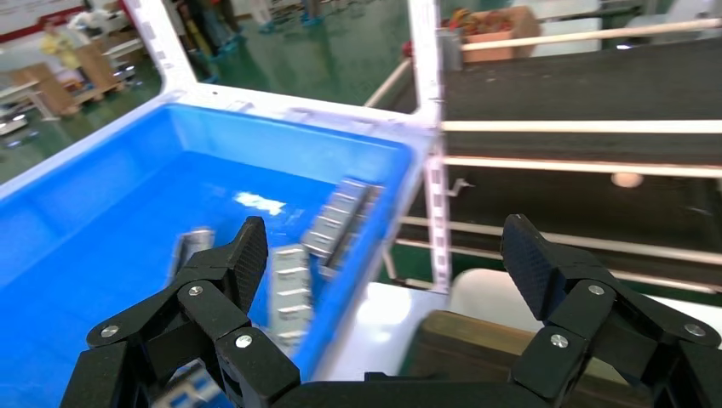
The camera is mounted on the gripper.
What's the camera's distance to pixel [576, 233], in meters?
Estimated at 1.21 meters.
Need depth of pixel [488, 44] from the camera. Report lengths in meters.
Depth: 1.43 meters.
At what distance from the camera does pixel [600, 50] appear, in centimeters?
Somewhere near 135 centimeters.
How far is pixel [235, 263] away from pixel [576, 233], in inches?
Somewhere around 52 inches.
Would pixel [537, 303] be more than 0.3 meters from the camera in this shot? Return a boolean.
false
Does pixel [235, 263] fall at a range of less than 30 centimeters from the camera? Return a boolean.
true
